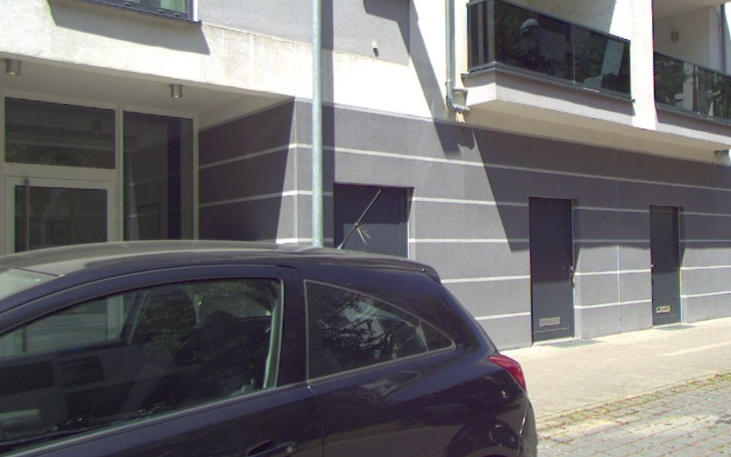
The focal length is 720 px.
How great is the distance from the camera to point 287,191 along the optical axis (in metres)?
8.22

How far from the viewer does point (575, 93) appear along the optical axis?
10190 millimetres

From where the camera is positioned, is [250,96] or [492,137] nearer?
[250,96]

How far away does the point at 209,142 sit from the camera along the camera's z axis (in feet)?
32.2

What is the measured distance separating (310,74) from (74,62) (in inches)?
98.1

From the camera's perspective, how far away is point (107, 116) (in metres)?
9.48

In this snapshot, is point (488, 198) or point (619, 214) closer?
point (488, 198)

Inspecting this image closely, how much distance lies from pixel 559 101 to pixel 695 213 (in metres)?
5.06

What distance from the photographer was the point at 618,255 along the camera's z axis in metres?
11.7

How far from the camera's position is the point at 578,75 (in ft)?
33.9

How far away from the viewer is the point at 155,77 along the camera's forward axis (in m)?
7.29

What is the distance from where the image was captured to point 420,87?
9162 mm

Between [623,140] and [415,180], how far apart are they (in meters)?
4.78

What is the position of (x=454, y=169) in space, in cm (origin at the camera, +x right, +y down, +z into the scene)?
(117, -76, 946)

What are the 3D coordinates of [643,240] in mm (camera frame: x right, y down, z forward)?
(4824, 203, 12165)

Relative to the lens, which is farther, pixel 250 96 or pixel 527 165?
pixel 527 165

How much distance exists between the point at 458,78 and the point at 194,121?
363 cm

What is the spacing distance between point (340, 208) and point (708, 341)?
6009 millimetres

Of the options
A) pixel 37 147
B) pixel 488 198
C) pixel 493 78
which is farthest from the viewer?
pixel 37 147

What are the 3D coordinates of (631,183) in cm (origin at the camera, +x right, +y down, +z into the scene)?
(452, -73, 1195)

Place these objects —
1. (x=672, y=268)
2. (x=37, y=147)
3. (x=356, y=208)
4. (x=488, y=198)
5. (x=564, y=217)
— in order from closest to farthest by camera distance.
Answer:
(x=356, y=208) < (x=488, y=198) < (x=564, y=217) < (x=37, y=147) < (x=672, y=268)

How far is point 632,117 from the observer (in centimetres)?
1105

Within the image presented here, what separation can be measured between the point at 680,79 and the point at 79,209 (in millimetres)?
11791
